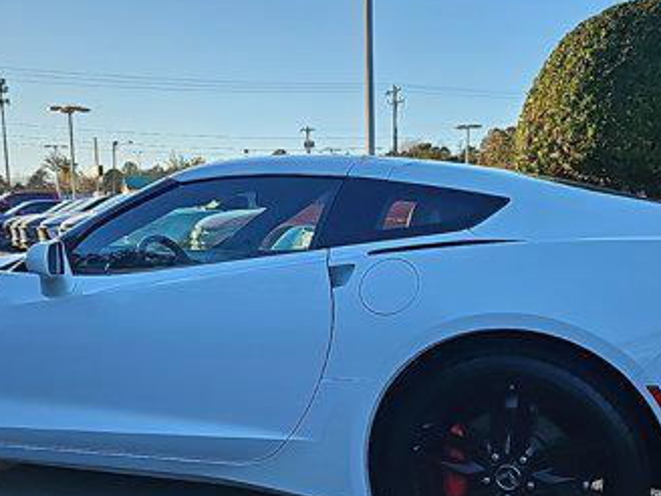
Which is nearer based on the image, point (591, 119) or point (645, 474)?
point (645, 474)

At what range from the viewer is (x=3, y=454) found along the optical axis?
317cm

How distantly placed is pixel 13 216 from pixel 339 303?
20.4 metres

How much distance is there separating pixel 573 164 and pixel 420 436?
743 centimetres

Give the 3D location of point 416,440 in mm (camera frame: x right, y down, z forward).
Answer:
(272, 610, 2541)

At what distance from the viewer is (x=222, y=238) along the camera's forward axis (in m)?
2.97

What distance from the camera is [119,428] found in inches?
116

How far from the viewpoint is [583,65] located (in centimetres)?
940

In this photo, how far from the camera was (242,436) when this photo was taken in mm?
2790

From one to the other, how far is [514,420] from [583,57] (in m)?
7.77

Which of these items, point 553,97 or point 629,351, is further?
point 553,97

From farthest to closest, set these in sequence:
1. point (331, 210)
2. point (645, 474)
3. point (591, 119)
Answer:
1. point (591, 119)
2. point (331, 210)
3. point (645, 474)

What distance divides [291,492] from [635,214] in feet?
4.75

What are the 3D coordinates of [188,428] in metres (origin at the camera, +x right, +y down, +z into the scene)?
(-0.51, 0.65, 2.86)

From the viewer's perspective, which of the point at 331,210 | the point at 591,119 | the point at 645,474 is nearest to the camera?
the point at 645,474

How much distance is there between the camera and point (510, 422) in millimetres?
2466

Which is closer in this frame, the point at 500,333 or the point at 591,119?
the point at 500,333

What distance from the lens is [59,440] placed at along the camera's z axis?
3043 millimetres

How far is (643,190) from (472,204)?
7.60 metres

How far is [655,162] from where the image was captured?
9.05 metres

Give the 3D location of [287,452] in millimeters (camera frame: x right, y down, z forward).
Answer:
(-149, 703, 2741)

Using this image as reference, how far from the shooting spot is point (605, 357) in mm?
2370

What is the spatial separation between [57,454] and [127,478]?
0.46 meters
